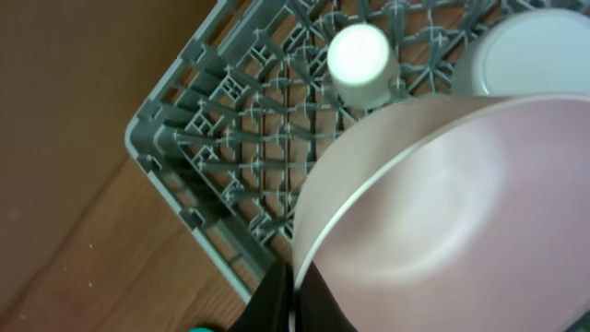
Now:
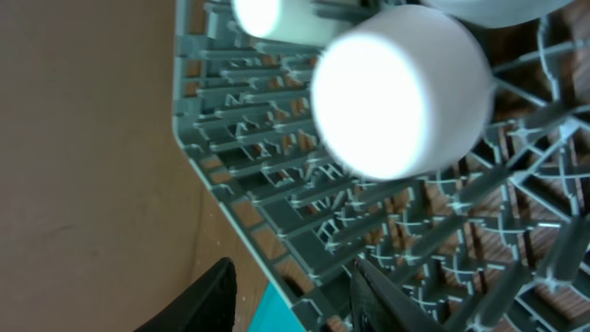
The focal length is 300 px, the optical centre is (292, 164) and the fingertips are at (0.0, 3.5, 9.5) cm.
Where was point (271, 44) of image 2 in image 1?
[327, 90]
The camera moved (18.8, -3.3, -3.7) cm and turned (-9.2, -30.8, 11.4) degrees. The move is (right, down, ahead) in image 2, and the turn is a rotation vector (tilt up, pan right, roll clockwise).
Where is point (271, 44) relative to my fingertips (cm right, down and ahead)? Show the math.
Match in image 1: (327, 90)
Lens distortion: small
Corrected for the turn = (327, 90) rotated by (9.2, 30.8, -11.4) degrees = (502, -17)
Shift in x = 502 - 271 = 231 px
Pixels from centre = 502 - 292 = 210 px
Depth = (focal length * move right - pixels from centre * move ahead) / shift = (300 * 18.8 - 210 * (-3.7)) / 231 = (5640 - (-777)) / 231 = 6417 / 231 = 27.8 cm
Right of the camera = (x - centre x) * depth / focal length = (271 - 292) * 27.8 / 300 = -1.9 cm
Down from the camera = (y - centre y) * depth / focal length = (44 - 164) * 27.8 / 300 = -11.1 cm
Offset = (right, down, depth) - fingertips = (-1.9, -11.1, 27.8) - (0.0, 3.5, 9.5) = (-1.9, -14.6, 18.3) cm
Between the fingers? no
